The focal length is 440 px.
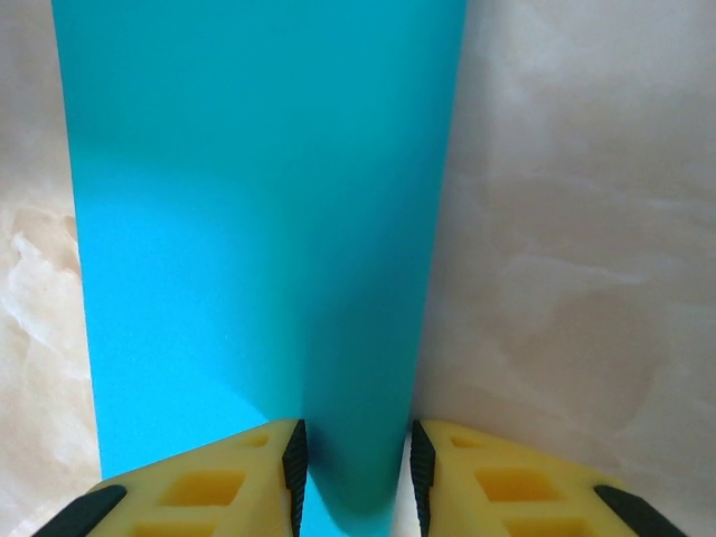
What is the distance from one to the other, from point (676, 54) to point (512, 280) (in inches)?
1.61

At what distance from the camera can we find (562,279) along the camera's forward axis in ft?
0.249

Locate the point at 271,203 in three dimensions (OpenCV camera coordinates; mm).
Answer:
(-18, -14, 90)

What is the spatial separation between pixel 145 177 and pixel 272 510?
0.247ft

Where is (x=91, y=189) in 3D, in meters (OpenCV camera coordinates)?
(-0.065, -0.020, 0.106)

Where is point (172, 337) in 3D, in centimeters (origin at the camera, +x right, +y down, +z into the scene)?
(-4.6, 1.6, 10.9)

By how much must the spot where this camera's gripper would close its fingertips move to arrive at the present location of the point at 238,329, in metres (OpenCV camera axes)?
(-0.028, -0.022, 0.007)

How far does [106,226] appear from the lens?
0.107 m

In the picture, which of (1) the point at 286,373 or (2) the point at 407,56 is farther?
(1) the point at 286,373

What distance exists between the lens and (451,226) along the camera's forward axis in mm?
80

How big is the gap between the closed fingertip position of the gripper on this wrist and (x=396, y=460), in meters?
0.009

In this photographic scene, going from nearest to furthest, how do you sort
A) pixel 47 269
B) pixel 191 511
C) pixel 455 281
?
pixel 191 511
pixel 455 281
pixel 47 269

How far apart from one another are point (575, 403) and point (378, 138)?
0.198ft

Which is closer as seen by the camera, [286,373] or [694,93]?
[694,93]

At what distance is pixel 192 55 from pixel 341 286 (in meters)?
0.056

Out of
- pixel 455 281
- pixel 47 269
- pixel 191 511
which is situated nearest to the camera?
pixel 191 511

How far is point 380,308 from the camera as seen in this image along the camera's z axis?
0.287 ft

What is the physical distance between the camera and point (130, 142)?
0.323 feet

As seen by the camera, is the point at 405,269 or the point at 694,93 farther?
the point at 405,269

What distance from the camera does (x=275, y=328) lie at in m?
0.097

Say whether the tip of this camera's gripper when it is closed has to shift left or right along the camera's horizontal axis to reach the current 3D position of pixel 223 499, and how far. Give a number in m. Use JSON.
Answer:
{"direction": "left", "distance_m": 0.022}

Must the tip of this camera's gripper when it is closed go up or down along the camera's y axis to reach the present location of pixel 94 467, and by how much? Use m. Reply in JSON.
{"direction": "down", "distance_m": 0.026}

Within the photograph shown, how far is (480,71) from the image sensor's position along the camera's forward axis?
72 millimetres

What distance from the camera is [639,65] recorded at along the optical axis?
0.065m

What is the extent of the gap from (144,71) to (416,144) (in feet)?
0.201

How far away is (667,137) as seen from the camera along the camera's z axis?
0.215 feet
